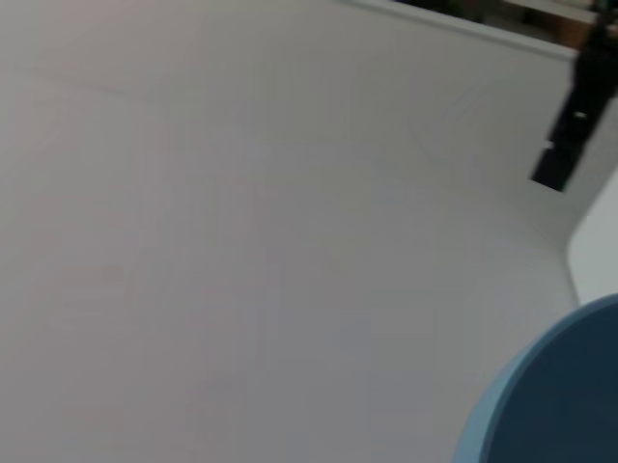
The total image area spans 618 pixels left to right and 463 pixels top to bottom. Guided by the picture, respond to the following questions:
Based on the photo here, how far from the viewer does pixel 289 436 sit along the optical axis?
0.470 m

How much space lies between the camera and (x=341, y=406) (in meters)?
0.498

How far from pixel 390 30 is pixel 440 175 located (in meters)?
0.425

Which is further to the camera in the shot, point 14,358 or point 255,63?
point 255,63

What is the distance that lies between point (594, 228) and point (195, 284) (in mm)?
437

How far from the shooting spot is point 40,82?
2.477 feet

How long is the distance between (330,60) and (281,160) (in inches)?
11.65

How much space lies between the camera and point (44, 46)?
817 millimetres

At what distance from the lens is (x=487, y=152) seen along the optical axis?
83.6cm

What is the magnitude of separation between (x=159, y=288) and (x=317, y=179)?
0.830ft

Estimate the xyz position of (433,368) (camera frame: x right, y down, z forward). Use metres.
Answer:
(0.120, 0.125, 0.545)

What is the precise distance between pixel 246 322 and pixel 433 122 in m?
0.474

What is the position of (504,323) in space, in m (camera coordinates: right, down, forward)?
(0.207, 0.092, 0.606)

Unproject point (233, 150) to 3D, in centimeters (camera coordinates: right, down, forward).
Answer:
(-8.6, -10.3, 73.0)

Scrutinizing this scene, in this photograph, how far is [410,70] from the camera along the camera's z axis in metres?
0.978

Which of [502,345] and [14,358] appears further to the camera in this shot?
[502,345]

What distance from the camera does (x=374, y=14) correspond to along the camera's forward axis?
3.660 feet

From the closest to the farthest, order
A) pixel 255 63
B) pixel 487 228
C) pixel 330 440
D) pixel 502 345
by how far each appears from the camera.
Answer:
pixel 330 440 → pixel 502 345 → pixel 487 228 → pixel 255 63

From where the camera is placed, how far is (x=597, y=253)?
0.634 m

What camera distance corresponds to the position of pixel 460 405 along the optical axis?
52.2 centimetres

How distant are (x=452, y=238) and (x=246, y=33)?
0.506 metres

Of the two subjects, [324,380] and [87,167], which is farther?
[87,167]

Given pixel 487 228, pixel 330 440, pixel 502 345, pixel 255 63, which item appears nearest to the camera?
pixel 330 440
